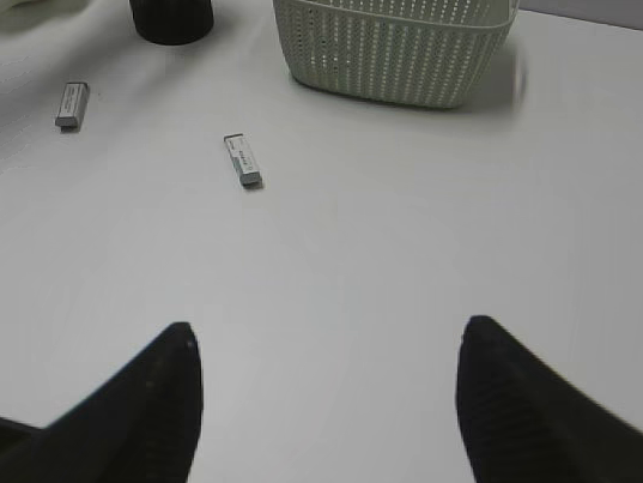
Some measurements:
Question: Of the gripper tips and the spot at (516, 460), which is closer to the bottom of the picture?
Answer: The spot at (516, 460) is nearer the bottom of the picture than the gripper tips.

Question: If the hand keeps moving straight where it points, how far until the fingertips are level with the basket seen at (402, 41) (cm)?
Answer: 39.7 centimetres along the approach axis.

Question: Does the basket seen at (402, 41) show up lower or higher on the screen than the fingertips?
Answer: The basket seen at (402, 41) is higher in the 2D image.

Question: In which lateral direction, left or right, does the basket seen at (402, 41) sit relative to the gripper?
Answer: My answer: right.

